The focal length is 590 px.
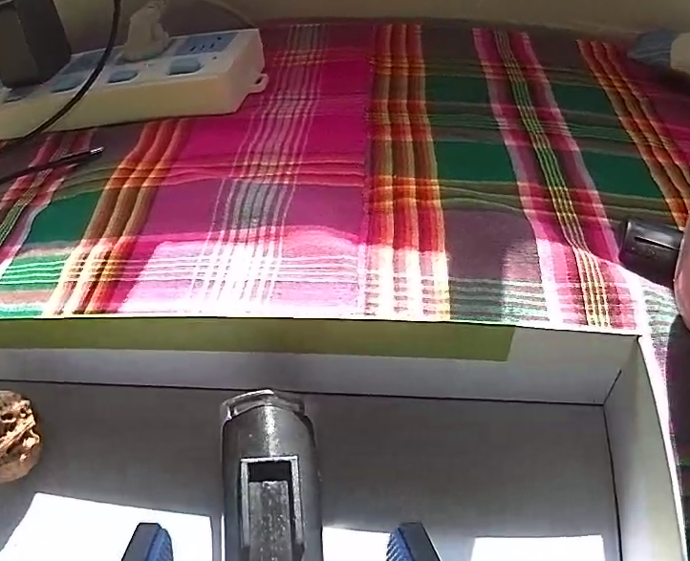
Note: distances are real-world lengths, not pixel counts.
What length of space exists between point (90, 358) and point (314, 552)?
0.100 m

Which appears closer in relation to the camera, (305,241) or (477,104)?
(305,241)

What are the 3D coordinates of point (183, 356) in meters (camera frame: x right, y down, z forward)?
(-0.049, 0.022, 0.173)

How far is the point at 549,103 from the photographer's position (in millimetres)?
317

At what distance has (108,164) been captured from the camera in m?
0.293

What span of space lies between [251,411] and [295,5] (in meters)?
0.359

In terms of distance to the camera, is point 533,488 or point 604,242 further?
point 604,242

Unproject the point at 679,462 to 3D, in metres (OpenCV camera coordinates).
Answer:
(0.108, 0.052, 0.159)

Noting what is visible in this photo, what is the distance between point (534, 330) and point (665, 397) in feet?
0.221

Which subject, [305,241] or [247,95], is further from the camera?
[247,95]

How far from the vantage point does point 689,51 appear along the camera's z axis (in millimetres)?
315

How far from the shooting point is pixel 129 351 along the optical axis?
0.174 meters

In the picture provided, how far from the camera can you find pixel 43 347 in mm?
177

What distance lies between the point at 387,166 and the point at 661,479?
0.188 meters

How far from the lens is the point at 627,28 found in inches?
15.13

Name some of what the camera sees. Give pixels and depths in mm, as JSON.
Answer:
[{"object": "shallow white cardboard box", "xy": [645, 438], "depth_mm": 137}, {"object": "dark metal cylinder", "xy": [272, 528], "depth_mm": 131}, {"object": "plaid-covered table", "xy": [278, 207], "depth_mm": 251}]

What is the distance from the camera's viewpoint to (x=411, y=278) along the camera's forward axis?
0.219m

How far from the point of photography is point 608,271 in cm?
21.4
